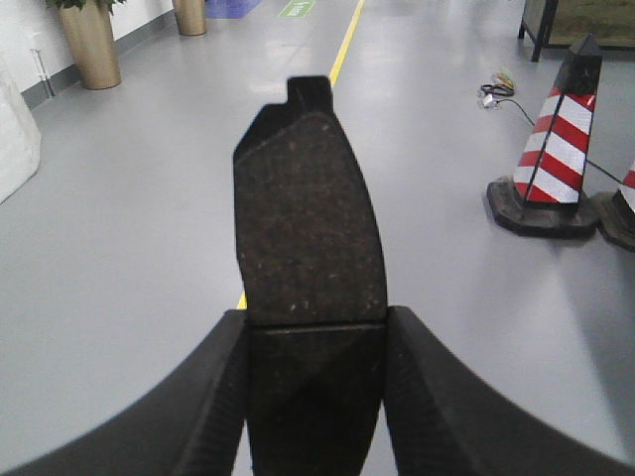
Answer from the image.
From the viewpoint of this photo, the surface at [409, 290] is 162.4 centimetres away.
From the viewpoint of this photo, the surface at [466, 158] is 236.7 centimetres away.
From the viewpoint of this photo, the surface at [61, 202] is 209.1 centimetres away.
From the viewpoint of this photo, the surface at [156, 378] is 132.1 centimetres away.
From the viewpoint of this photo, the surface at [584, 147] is 174.1 centimetres away.
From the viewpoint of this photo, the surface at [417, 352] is 10.1 centimetres away.
